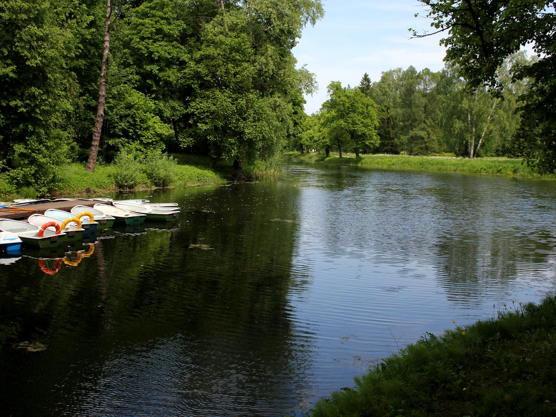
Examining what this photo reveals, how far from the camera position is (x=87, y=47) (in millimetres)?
34595

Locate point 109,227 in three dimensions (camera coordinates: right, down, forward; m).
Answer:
(-7.10, 0.80, 19.81)

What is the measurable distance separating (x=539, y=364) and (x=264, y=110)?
118 ft

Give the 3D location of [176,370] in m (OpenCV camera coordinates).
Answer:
(-1.61, 2.57, 7.48)

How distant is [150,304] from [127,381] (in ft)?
11.8

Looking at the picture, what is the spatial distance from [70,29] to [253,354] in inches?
1126

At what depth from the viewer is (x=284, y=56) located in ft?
146

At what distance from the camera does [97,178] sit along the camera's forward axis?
1177 inches

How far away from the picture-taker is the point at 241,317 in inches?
394

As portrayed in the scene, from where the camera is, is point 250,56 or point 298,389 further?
point 250,56

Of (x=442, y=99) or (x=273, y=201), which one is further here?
(x=442, y=99)

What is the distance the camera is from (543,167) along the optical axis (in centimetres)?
1103

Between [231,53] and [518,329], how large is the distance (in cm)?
3595

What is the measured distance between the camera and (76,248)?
16297mm

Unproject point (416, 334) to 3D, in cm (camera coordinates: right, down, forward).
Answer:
(265, 242, 911)

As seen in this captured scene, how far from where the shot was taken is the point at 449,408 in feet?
17.2

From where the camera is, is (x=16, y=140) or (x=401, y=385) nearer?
(x=401, y=385)

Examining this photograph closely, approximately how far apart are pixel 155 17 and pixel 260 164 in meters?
16.2

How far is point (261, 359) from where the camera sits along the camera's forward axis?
26.1ft

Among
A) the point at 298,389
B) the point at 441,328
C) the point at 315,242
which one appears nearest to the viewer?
the point at 298,389

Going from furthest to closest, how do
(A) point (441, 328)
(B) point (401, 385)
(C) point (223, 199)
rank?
(C) point (223, 199), (A) point (441, 328), (B) point (401, 385)

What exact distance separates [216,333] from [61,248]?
962 centimetres

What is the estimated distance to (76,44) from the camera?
104 ft
